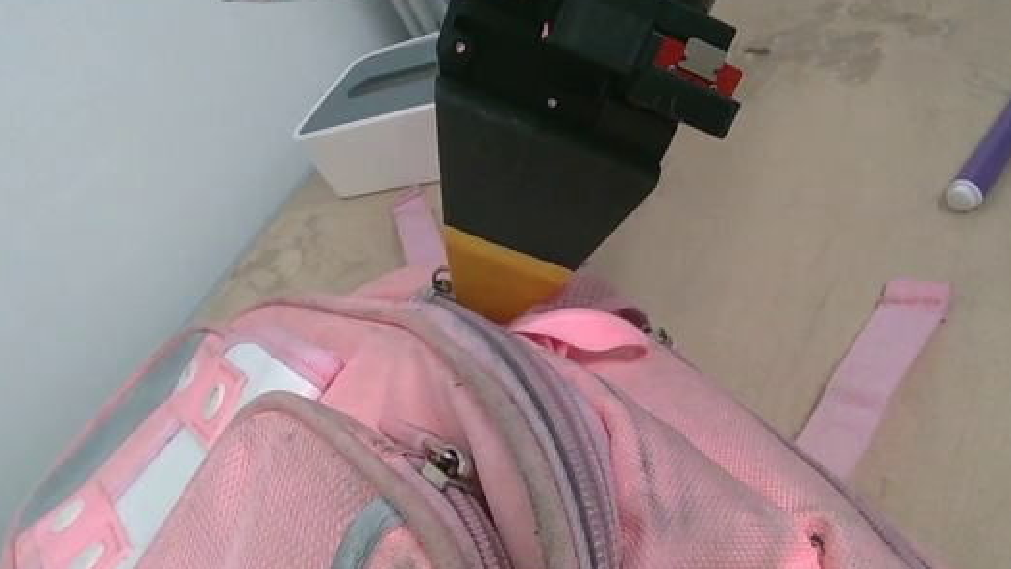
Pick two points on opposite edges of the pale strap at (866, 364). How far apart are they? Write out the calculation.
Actual size: about 2.4 cm
Endpoints: (847, 353), (898, 384)
Size in pixels = sqrt((898 - 847)^2 + (384 - 353)^2) = 60 px
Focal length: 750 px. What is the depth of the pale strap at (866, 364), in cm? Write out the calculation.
Distance from the camera = focal length * actual size / size in pixels = 750 * 2.4 / 60 = 30.0 cm
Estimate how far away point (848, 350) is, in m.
0.312
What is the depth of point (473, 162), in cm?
18.5
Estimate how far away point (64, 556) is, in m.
0.231
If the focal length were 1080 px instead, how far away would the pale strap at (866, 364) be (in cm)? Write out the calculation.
Distance from the camera = focal length * actual size / size in pixels = 1080 * 2.4 / 60 = 43.2 cm
